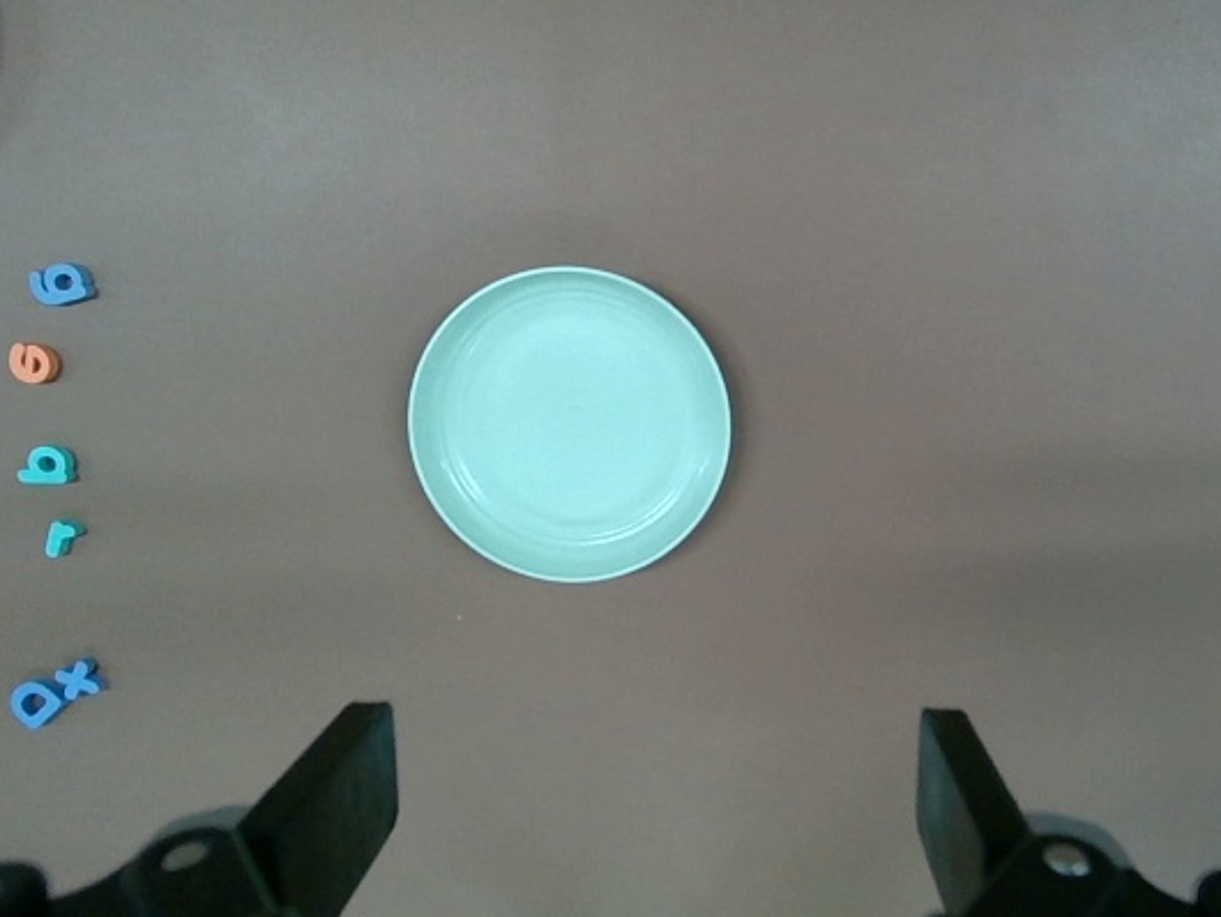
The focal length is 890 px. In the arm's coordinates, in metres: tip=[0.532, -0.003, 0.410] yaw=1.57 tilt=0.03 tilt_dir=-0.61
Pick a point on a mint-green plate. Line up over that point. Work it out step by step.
Mint-green plate: pixel (567, 413)
Where the gripper would land: (711, 411)
Offset right in the image ≈ -0.092 m
Offset up in the image ≈ -0.002 m
Image right, in the arm's axes = (cos(yaw), sin(yaw)) = (cos(1.57), sin(1.57)) = (0.001, 1.000)
Image up, in the arm's axes = (-sin(yaw), cos(yaw)) = (-1.000, 0.001)
Move = offset right × image right + offset up × image up = -0.092 × (0.001, 1.000) + (-0.002) × (-1.000, 0.001) = (0.002, -0.092) m
Target = tip + move = (0.532, -0.003) + (0.002, -0.092) = (0.534, -0.095) m
Distance to move = √(0.002² + (-0.092)²) = 0.092 m
Lined up already (within 0.02 m)? 0.092 ≥ 0.02, so no
